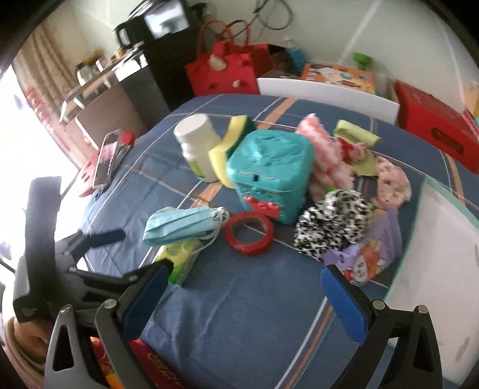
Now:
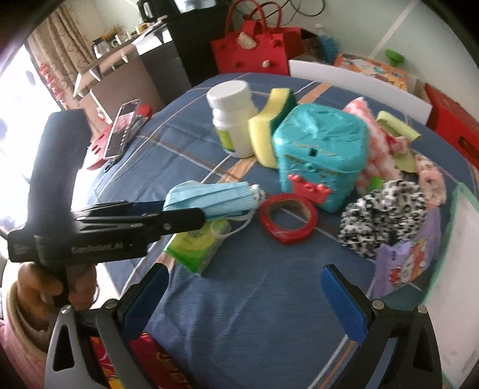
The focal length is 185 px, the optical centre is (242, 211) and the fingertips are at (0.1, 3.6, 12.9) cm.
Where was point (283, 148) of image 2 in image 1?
[232, 176]
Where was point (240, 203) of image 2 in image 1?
[202, 225]
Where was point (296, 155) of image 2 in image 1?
[243, 182]
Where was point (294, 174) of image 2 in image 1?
[247, 196]
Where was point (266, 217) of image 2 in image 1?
[230, 233]
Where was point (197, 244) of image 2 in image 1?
[175, 260]
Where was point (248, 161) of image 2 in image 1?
[216, 185]
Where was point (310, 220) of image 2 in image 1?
[268, 232]
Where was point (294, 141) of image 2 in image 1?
[241, 170]
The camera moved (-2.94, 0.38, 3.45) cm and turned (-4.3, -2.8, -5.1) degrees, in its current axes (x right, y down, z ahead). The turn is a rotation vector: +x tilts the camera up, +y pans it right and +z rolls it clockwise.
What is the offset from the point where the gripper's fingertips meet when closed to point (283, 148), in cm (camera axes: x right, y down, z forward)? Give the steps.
Same point in image 1: (232, 176)
Lens distortion: too large to triangulate
Depth by eye ≈ 13.9 cm
Right of the camera ≈ 3.3 cm
Down from the camera ≈ -5.0 cm
Offset = (right, down, depth) - fingertips = (3.3, -5.0, 13.9) - (0.1, 3.6, 12.9) = (3.2, -8.6, 1.0) cm
Between the fingers? no
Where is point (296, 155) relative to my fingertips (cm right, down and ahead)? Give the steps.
Same point in image 1: (243, 182)
Lens distortion: too large to triangulate
Depth by eye ≈ 13.5 cm
Right of the camera ≈ 4.2 cm
Down from the camera ≈ -4.3 cm
Offset = (right, down, depth) - fingertips = (4.2, -4.3, 13.5) - (0.1, 3.6, 12.9) = (4.1, -7.9, 0.6) cm
Between the fingers? no
